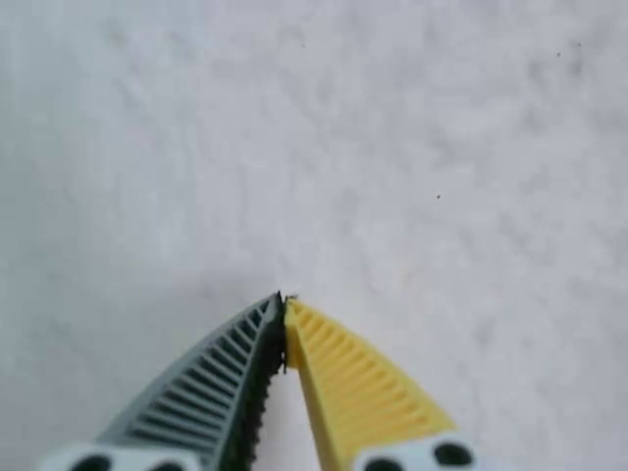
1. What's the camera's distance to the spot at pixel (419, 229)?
5.5in
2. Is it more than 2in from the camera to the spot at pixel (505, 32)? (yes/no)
Yes
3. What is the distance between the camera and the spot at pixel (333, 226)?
5.6in
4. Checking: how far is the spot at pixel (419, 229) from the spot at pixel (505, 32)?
2.8in
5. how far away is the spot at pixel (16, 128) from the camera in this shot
6.2in
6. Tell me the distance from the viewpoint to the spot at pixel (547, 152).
5.5in
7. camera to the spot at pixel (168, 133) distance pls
5.9in
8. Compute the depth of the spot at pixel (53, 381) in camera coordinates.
5.6in
